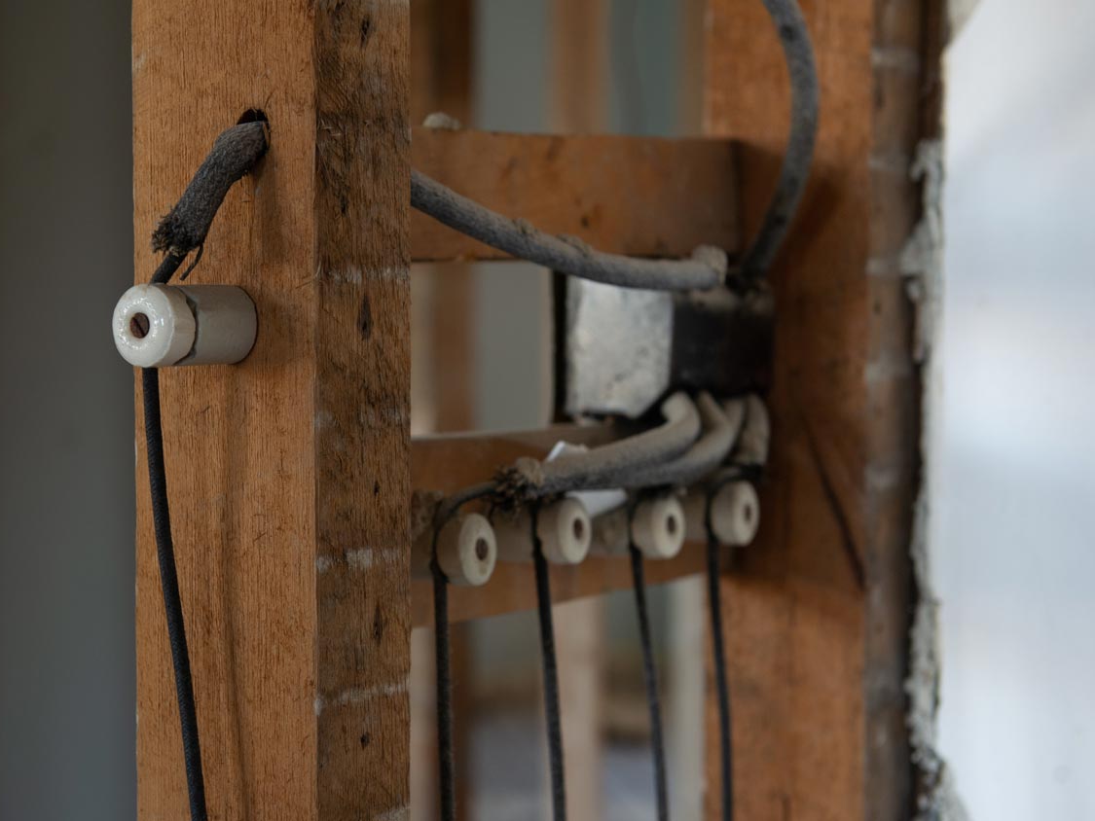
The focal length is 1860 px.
<question>For my lab report, what is the width of the cloth-covered wire seen at column 563, row 247?</question>
<answer>about 16 mm</answer>
<question>Does the white porcelain knob seen at column 183, row 326 measure wider than 20 mm across? Yes or no?</question>
<answer>yes</answer>
<question>distance camera the white porcelain knob seen at column 183, row 326</question>
<answer>about 749 mm</answer>
<question>How long is it, the white porcelain knob seen at column 183, row 326?</question>
<answer>about 60 mm</answer>
<question>Give the depth of the cloth-covered wire seen at column 563, row 247 relative to the camera.</question>
<answer>about 887 mm</answer>
